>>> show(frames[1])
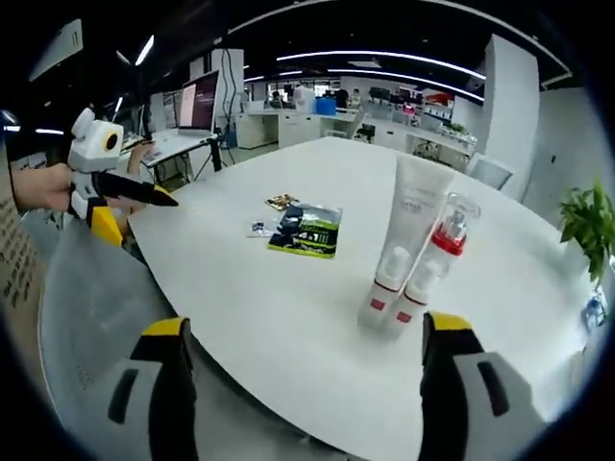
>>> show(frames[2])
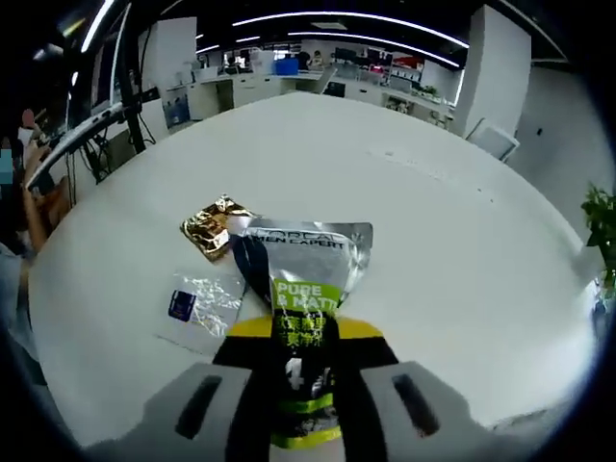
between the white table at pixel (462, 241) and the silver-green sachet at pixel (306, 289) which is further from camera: The white table
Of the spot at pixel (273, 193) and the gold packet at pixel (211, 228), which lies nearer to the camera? The gold packet at pixel (211, 228)
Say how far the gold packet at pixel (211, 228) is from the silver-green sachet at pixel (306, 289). 116 mm
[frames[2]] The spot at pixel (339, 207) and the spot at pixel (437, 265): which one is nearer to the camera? The spot at pixel (437, 265)
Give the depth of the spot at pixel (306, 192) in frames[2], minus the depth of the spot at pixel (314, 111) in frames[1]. -2469 mm
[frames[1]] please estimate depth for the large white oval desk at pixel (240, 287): 272 mm
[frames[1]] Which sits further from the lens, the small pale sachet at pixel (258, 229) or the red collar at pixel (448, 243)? The small pale sachet
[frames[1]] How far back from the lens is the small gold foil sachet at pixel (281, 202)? 472 mm
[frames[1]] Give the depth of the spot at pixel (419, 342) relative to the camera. 198 mm
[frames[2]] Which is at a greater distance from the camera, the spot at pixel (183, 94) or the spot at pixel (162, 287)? The spot at pixel (183, 94)
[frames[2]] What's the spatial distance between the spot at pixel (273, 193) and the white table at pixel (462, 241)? 226 mm
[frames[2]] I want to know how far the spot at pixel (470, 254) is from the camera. 171 mm
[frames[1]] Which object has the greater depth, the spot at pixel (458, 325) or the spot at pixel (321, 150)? The spot at pixel (321, 150)
